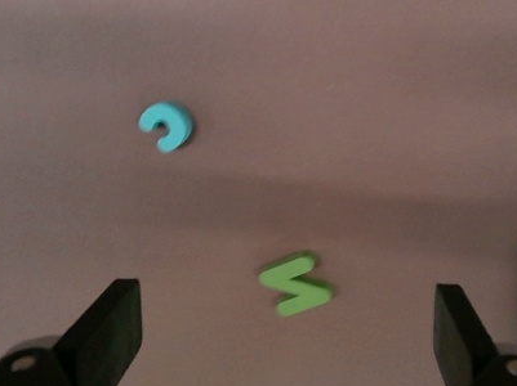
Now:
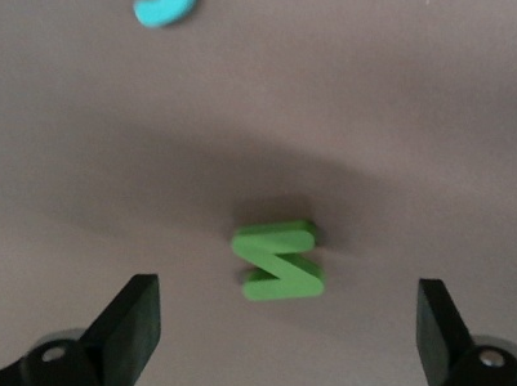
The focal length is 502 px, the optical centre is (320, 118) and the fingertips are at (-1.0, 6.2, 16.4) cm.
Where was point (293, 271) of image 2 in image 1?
[306, 288]
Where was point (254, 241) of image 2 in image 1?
[273, 273]
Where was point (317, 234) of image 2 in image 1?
[316, 258]
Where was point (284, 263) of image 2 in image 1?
[298, 283]
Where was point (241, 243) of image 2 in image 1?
[265, 277]
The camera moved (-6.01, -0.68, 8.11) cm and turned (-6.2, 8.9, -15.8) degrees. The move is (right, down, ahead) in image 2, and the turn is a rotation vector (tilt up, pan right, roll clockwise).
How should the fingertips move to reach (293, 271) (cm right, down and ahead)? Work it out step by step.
Same point in image 1: (306, 288)
Lens distortion: small
Without the rotation = (306, 288) rotated by (6.2, -8.9, 15.8) degrees = (191, 212)
Parallax in x = 191 − 293 = -102 px
Pixels from centre = 191 − 320 = -129 px
Depth = (focal length × move right − pixels from centre × move ahead) / parallax = (502 × (-6.01) − (-129) × 8.11) / (-102) = (-3017.02 − (-1046.19)) / (-102) = -1970.83 / (-102) = 19.3 cm
Right of the camera = (x − centre x) × depth / focal length = (293 − 320) × 19.3 / 502 = -1.0 cm
Down from the camera = (y − centre y) × depth / focal length = (271 − 118) × 19.3 / 502 = 5.9 cm
From the fingertips = (right, down, depth) − fingertips = (-1.0, 5.9, 19.3) − (-1.0, 6.2, 16.4) = (0.0, -0.3, 2.9) cm
Between the fingers? no
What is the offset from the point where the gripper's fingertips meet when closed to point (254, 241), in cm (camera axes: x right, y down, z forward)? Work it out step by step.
Same point in image 1: (273, 273)
Lens distortion: small
Without the rotation = (273, 273) rotated by (6.2, -8.9, 15.8) degrees = (162, 190)
Parallax in x = 162 − 254 = -92 px
Pixels from centre = 162 − 320 = -158 px
Depth = (focal length × move right − pixels from centre × move ahead) / parallax = (502 × (-6.01) − (-158) × 8.11) / (-92) = (-3017.02 − (-1281.38)) / (-92) = -1735.64 / (-92) = 18.9 cm
Right of the camera = (x − centre x) × depth / focal length = (254 − 320) × 18.9 / 502 = -2.5 cm
Down from the camera = (y − centre y) × depth / focal length = (241 − 118) × 18.9 / 502 = 4.6 cm
From the fingertips = (right, down, depth) − fingertips = (-2.5, 4.6, 18.9) − (-1.0, 6.2, 16.4) = (-1.5, -1.6, 2.5) cm
Between the fingers? no
